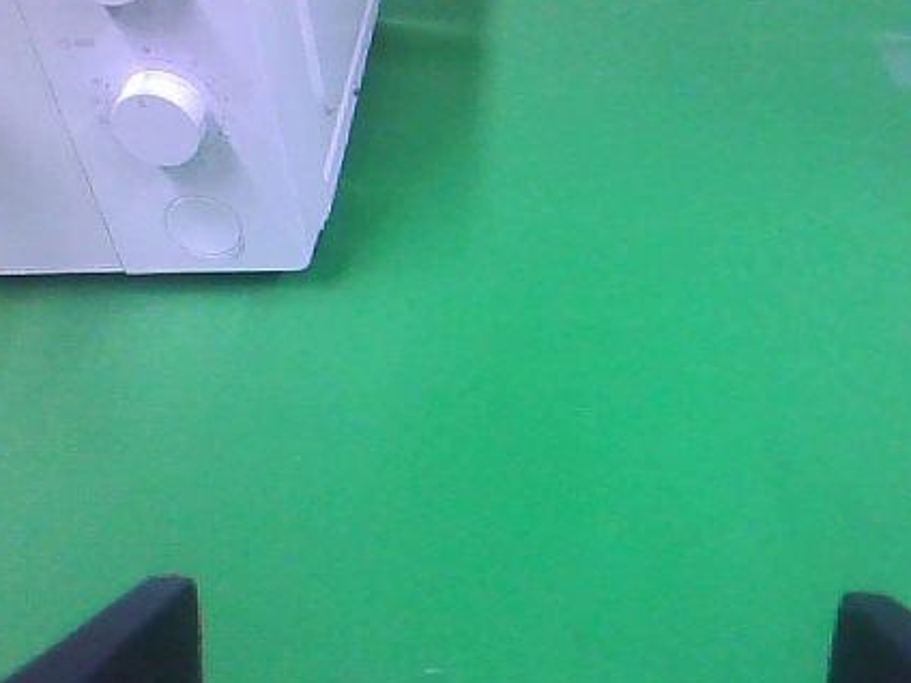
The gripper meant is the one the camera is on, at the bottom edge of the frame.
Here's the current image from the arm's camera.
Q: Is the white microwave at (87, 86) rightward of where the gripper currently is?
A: nope
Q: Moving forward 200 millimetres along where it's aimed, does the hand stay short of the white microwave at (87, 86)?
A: yep
